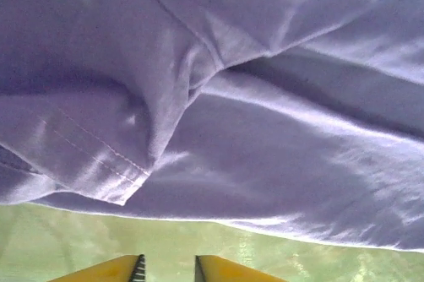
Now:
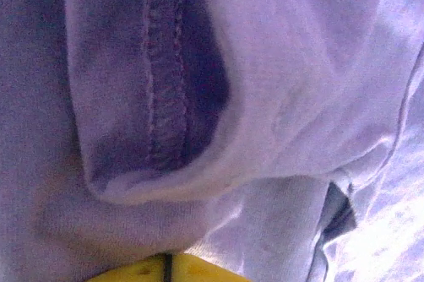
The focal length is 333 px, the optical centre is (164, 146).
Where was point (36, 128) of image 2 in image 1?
out of view
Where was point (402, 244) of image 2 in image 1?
out of view
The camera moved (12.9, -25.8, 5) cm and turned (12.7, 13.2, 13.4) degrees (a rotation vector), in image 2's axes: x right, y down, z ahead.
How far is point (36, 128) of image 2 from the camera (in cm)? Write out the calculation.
In image 1: out of view, so can't triangulate
Depth by eye ≈ 6.3 cm
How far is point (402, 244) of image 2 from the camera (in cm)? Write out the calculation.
In image 1: out of view, so can't triangulate
Depth by eye ≈ 14.0 cm
